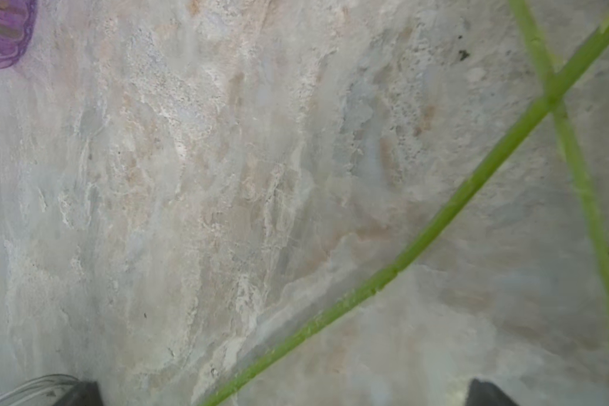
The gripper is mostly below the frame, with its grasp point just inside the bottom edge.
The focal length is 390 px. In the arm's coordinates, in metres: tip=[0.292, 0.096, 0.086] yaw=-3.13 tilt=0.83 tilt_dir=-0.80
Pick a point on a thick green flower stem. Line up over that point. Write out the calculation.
Thick green flower stem: pixel (265, 363)
Where the gripper would land: (391, 332)
Gap right in the image ≈ -0.062 m
Gap up in the image ≈ -0.022 m
Image right, in the arm's axes = (cos(yaw), sin(yaw)) = (cos(-3.13), sin(-3.13)) = (-1.000, -0.012)
Image up, in the arm's axes = (-sin(yaw), cos(yaw)) = (0.012, -1.000)
Move = gap right * image right + gap up * image up = -0.062 * (-1.000, -0.012) + (-0.022) * (0.012, -1.000) = (0.062, 0.023) m
Target = tip + move = (0.292, 0.096) + (0.062, 0.023) = (0.354, 0.119) m
Distance to move = sqrt(0.062^2 + 0.023^2) = 0.066 m
Already lined up (within 0.02 m)? 0.066 >= 0.02, so no
